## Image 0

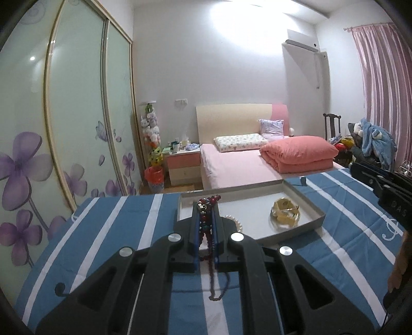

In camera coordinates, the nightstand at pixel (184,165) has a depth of 6.7 ft.
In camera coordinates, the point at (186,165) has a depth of 6.7 ft.
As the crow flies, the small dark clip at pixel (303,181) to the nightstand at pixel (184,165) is 5.5 ft.
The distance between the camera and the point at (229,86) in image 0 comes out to 6.9 ft.
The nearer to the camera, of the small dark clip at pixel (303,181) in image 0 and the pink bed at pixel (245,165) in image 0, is the small dark clip.
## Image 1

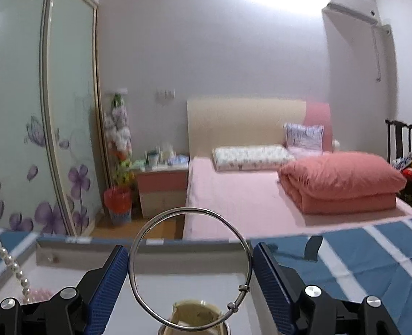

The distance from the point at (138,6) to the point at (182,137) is 5.0 ft.
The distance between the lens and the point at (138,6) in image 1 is 6.0 ft.
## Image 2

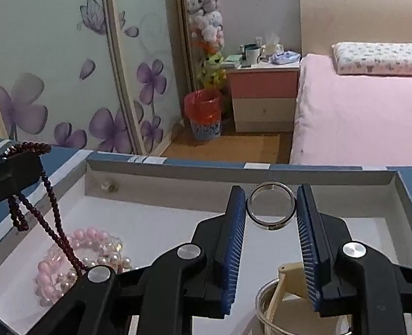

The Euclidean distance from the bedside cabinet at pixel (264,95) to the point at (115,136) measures 3.1 ft.
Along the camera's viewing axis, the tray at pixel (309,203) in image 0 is 1.1 ft out.
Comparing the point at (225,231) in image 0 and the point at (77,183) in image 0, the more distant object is the point at (77,183) in image 0.
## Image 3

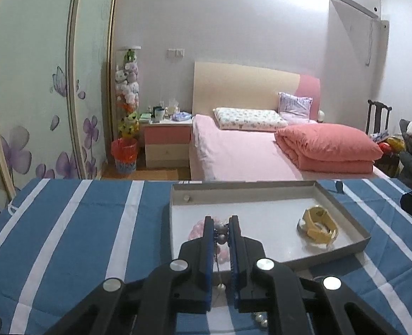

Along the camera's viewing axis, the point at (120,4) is 5.4 ft out.
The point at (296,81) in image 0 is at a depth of 7.0 ft.
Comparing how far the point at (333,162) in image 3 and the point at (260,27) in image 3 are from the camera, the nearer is the point at (333,162) in image 3.
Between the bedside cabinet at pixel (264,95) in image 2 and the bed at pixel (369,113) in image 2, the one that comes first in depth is the bed.
